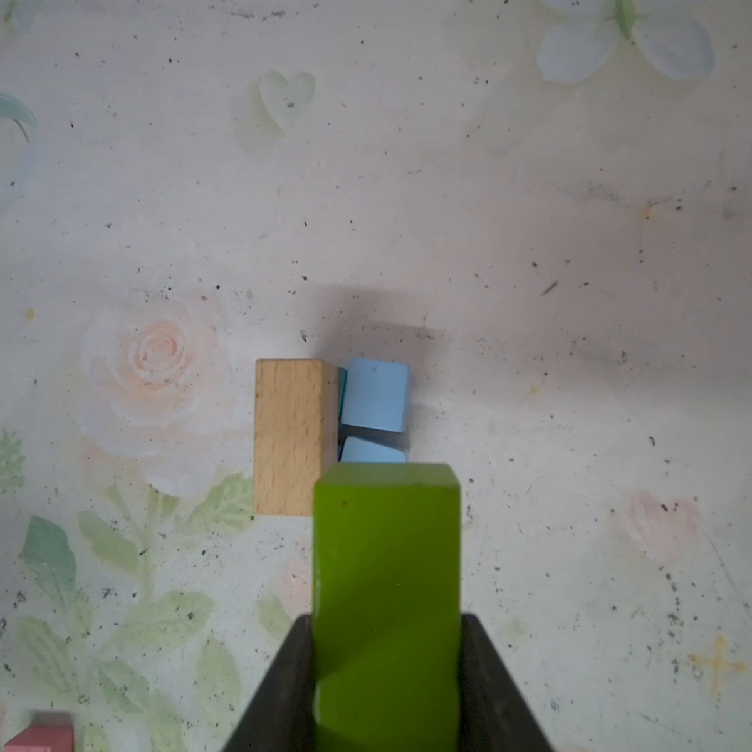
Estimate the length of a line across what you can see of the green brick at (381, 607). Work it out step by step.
Physical size: about 2.9 cm
Opposite edges: (313, 607), (459, 607)
Size in the image = 459 - 313 = 146 px
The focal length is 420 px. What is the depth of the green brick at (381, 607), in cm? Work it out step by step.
Distance from the camera = focal length * physical size / size in the image = 420 * 2.9 / 146 = 8.3 cm
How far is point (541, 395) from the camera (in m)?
0.219
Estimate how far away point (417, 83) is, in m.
0.235
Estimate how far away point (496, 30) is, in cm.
23.1
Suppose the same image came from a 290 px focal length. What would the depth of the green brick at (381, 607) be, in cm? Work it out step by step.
Distance from the camera = focal length * physical size / size in the image = 290 * 2.9 / 146 = 5.8 cm
